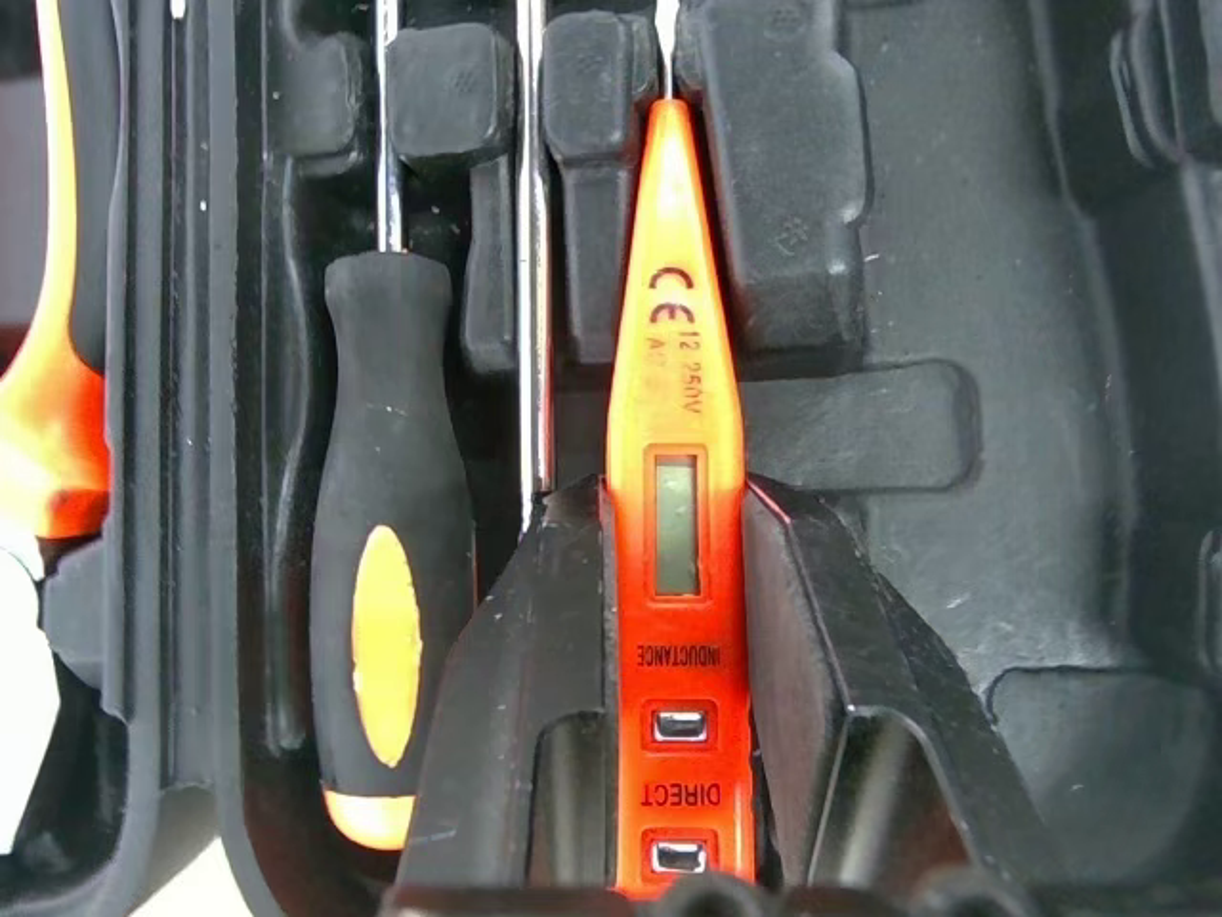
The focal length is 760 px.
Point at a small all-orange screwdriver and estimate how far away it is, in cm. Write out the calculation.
Pixel: (659, 249)
Opposite edges: (608, 498), (741, 495)
Size in the image = sqrt((741 - 608)^2 + (498 - 495)^2) = 133 px
Real size ≈ 1.6 cm
Distance = focal length * real size / size in the image = 760 * 1.6 / 133 = 9.1 cm
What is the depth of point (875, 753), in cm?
6.1
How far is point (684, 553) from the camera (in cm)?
8.9
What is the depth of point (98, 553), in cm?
10.9
